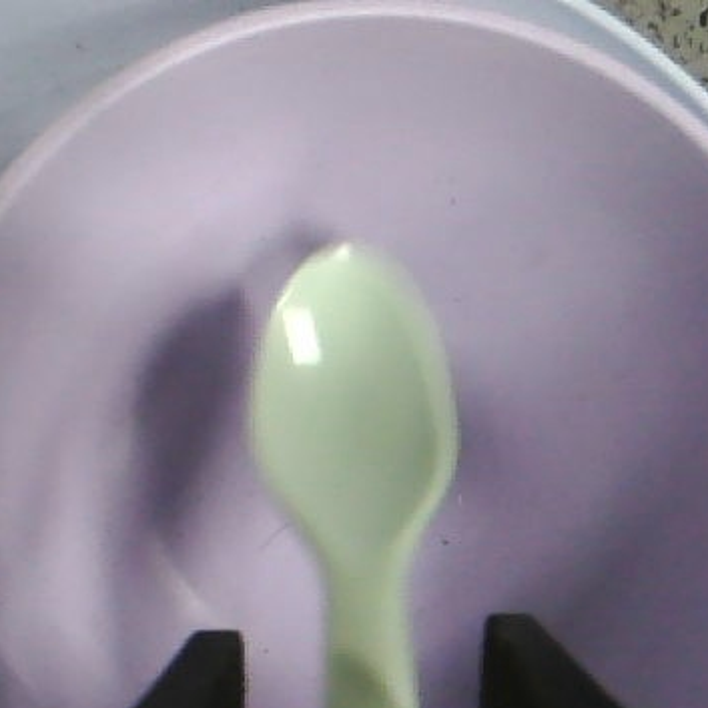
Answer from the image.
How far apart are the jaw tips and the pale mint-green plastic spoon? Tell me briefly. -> Straight-line range from the fingertips to the pale mint-green plastic spoon: 0.06m.
